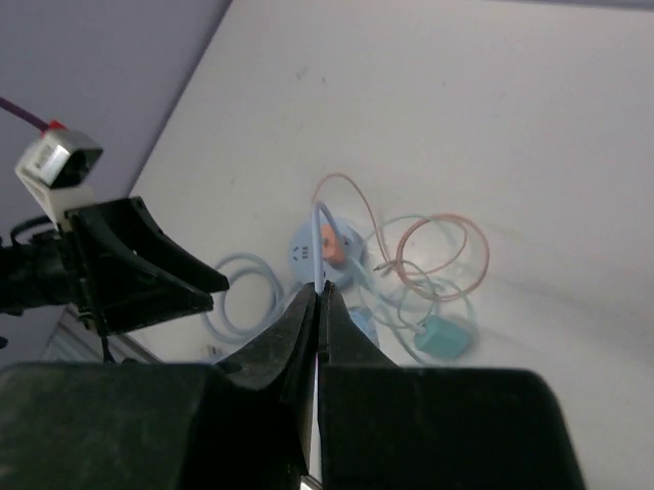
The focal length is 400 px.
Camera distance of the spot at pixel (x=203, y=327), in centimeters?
61.9
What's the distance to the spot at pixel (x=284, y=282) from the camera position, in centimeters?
58.5
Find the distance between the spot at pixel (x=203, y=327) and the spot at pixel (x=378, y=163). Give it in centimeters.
36.3
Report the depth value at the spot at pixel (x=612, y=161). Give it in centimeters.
46.3
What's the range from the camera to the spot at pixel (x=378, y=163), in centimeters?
57.8
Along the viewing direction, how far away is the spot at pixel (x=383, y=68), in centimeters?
61.8
